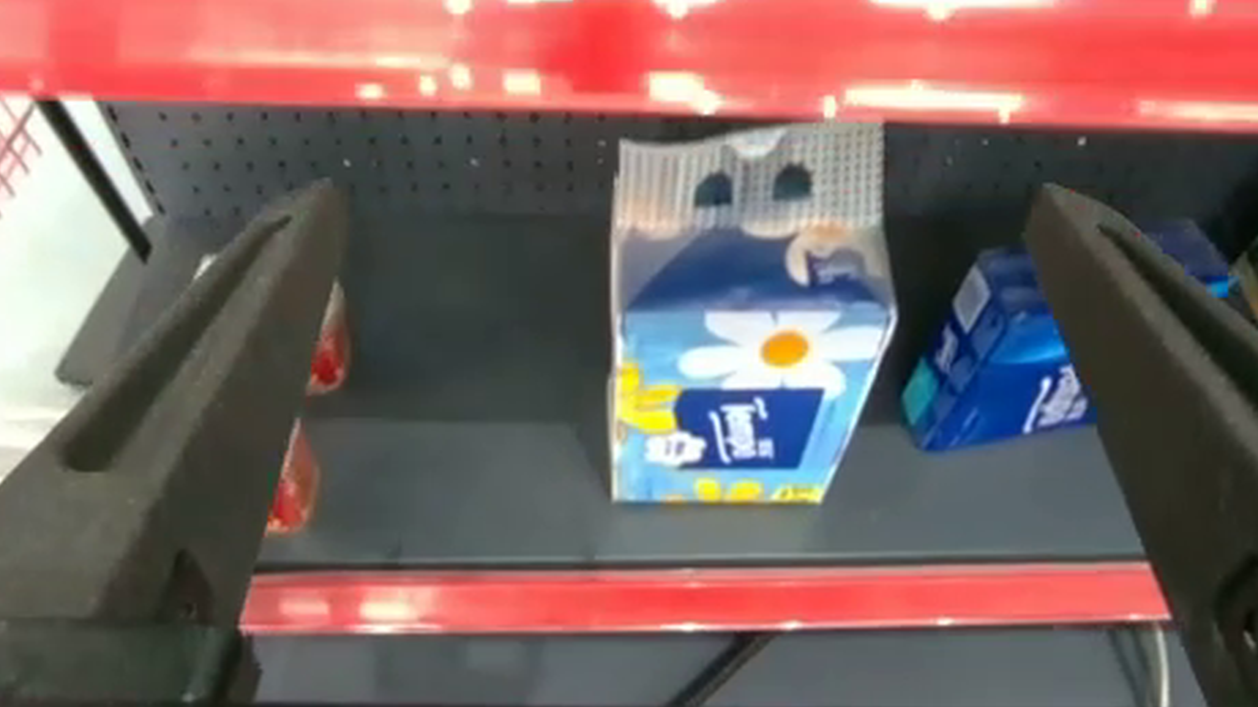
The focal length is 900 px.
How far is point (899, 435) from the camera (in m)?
0.62
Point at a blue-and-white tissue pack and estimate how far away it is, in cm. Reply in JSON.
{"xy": [754, 298], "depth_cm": 43.6}
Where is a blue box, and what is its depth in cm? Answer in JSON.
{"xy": [994, 388], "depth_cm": 55.3}
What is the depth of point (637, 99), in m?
0.24
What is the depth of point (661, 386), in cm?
47.3
